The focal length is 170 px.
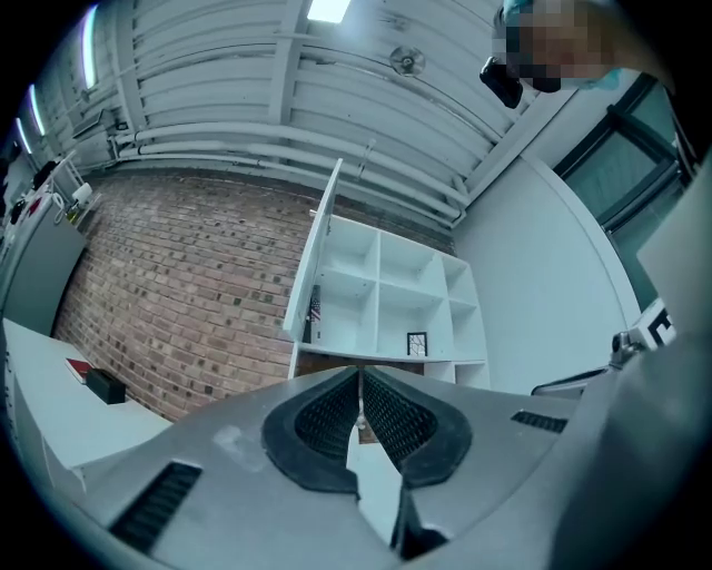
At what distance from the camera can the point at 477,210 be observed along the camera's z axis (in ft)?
4.57

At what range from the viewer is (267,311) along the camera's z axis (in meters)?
0.80

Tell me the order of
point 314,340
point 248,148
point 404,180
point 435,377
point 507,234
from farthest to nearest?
point 404,180, point 507,234, point 248,148, point 435,377, point 314,340

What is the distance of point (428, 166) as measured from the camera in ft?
4.60

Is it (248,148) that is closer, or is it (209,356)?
(209,356)

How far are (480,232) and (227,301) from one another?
201.5 centimetres

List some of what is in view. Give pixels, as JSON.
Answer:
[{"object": "door", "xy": [314, 267]}]

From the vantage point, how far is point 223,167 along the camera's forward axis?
1.10m

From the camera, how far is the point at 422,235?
5.010 ft

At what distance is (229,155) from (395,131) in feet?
4.70

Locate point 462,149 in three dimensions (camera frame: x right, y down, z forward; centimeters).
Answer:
(99.0, -128.0, 119.2)

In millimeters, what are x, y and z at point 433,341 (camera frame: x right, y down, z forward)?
(403, 308, 832)

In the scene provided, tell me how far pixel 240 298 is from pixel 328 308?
1.559 ft

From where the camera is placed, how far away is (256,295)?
0.82m

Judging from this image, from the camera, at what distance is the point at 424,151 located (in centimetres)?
128.3

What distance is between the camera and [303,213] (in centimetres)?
116.8

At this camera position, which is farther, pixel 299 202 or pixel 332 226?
pixel 299 202

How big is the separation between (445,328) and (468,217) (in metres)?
1.36
